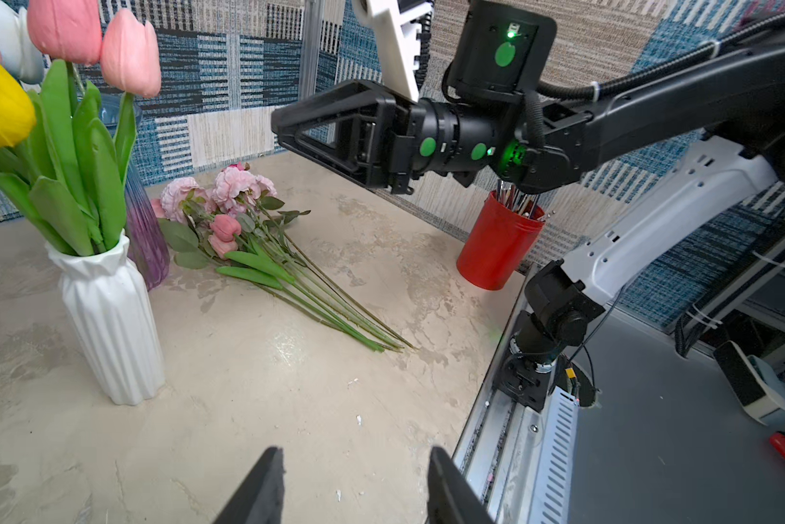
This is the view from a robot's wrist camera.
### From the camera's view, which way would the white ribbed vase have to be slid to move it toward the gripper, right or left?
right

### If you stood in front of the camera, facing it, which way, left or right, would you turn your head to look straight at the white ribbed vase?
right

